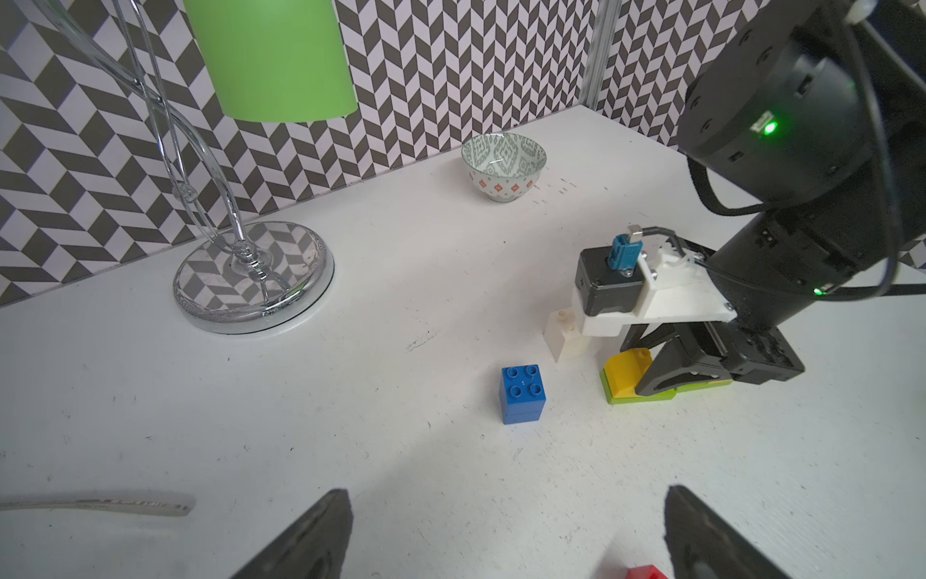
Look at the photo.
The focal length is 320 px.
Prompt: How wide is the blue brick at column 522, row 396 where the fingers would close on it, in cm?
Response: 3.5 centimetres

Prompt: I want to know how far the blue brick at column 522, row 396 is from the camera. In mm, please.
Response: 256 millimetres

